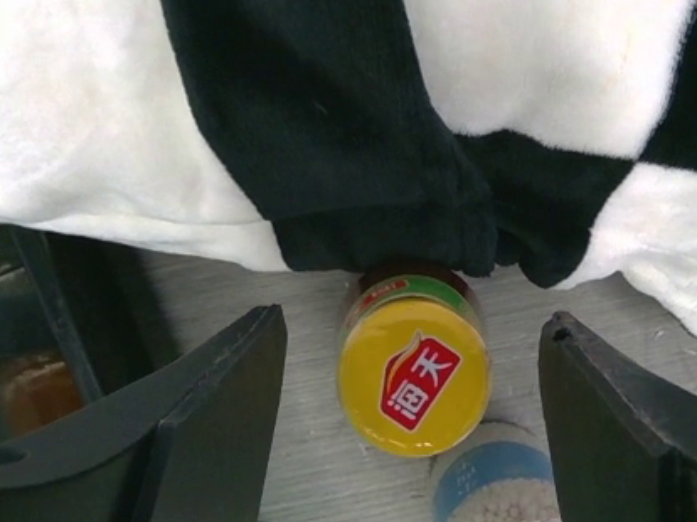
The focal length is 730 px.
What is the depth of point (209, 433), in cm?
9.8
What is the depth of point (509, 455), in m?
0.28
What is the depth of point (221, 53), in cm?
18.0
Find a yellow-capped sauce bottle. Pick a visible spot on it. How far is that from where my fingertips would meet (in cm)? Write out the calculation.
Where the fingertips would meet: pixel (405, 326), depth ~ 14.9 cm
Yellow-capped sauce bottle: pixel (411, 330), depth ~ 15.1 cm
Ahead = object depth - fingertip depth = 15.1 - 14.9 = 0.2 cm
Right of the fingertips ~ 0.1 cm
Down from the fingertips ~ 0.1 cm
Total distance = sqrt(ahead**2 + right**2 + down**2) = sqrt(0.2**2 + 0.1**2 + 0.1**2) = 0.2 cm
